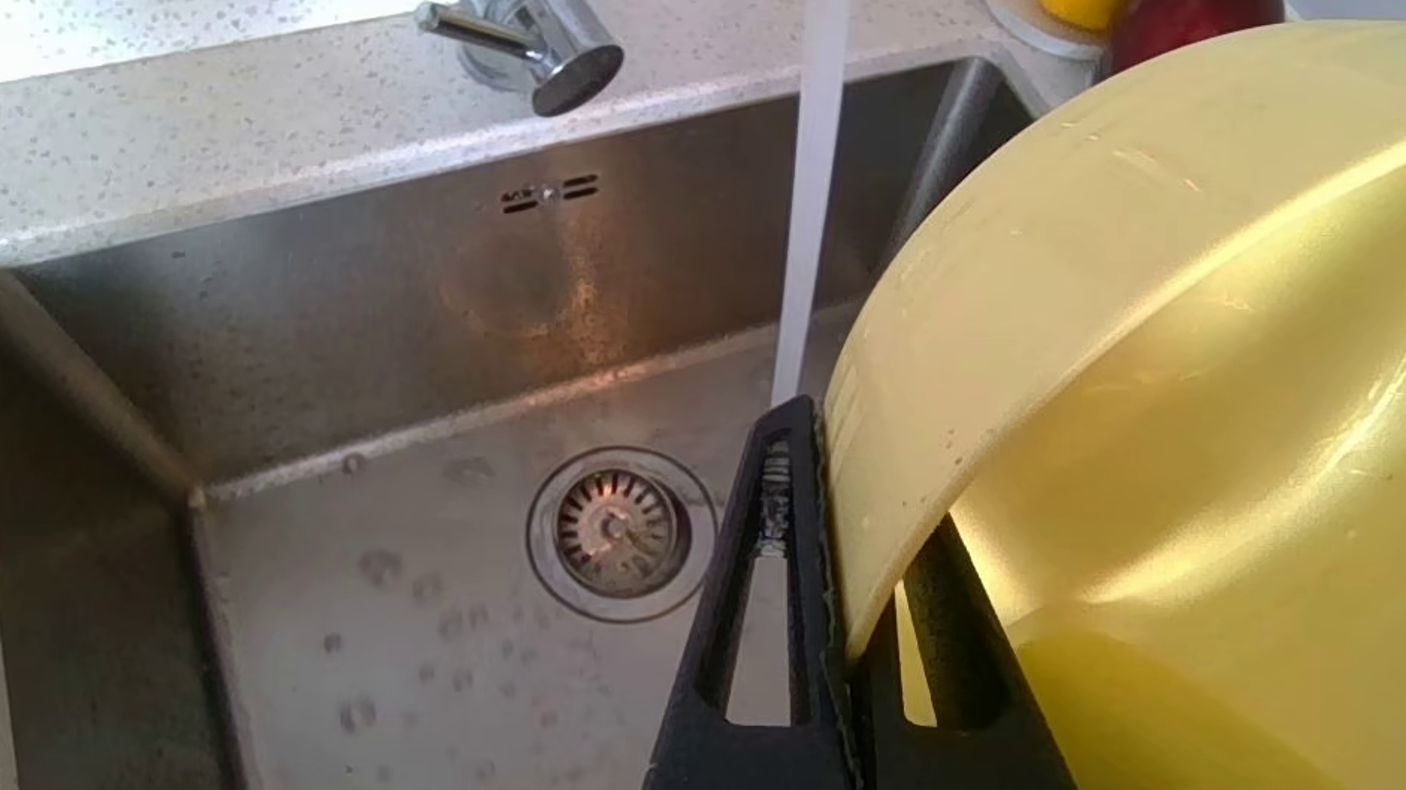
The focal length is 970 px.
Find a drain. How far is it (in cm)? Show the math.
Position in the image: (620, 533)
Opposite edges: (621, 447), (621, 621)
Apparent size = 621 − 447 = 174 px
True size ≈ 11.3 cm
Depth = focal length × true size ÷ apparent size = 970 × 11.3 ÷ 174 = 63.0 cm
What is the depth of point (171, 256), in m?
0.424
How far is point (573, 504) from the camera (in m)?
0.617
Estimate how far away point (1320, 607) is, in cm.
18.3
